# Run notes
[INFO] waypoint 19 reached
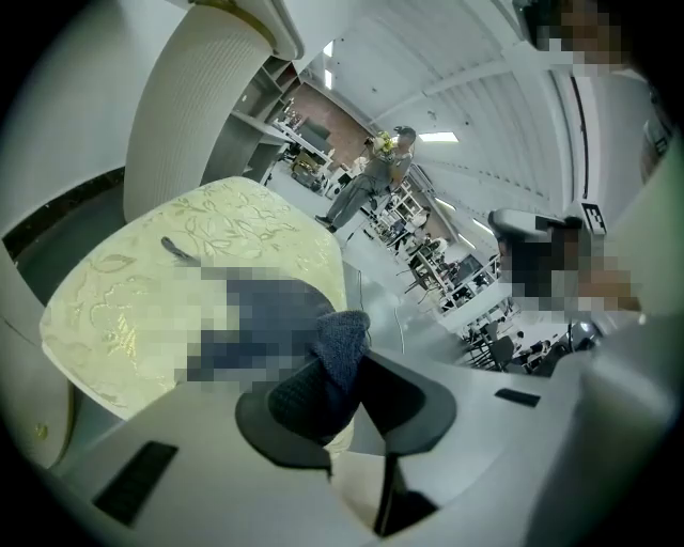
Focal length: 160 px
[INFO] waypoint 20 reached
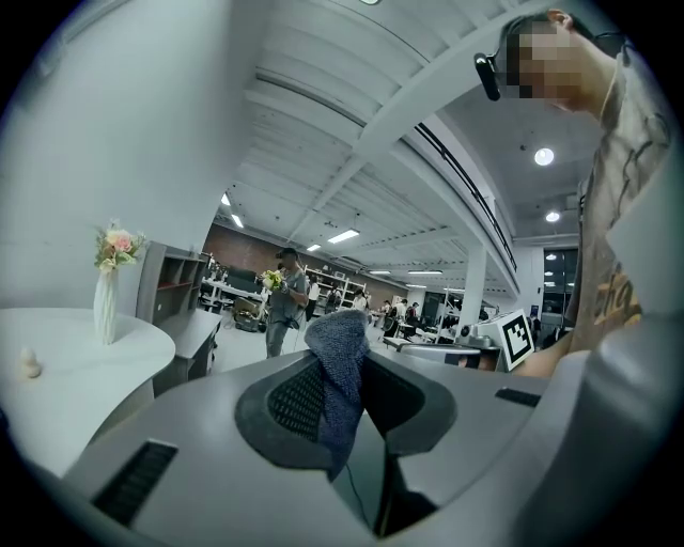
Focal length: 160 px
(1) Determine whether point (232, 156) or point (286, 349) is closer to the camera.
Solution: Point (232, 156)
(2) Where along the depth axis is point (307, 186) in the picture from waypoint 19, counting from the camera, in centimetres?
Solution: Roughly 311 cm
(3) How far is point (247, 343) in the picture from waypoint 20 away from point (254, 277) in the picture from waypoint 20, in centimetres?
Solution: Roughly 152 cm
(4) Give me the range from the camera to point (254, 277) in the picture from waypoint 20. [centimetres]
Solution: Roughly 344 cm
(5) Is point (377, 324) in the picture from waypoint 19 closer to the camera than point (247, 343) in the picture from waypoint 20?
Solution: Yes
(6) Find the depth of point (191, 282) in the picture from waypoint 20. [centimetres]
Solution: Roughly 117 cm
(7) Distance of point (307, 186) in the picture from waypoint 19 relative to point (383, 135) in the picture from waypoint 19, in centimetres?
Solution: Roughly 215 cm
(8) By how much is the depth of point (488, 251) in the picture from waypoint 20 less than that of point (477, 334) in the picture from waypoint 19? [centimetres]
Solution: 132 cm
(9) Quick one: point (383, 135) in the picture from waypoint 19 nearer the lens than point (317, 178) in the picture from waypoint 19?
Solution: Yes
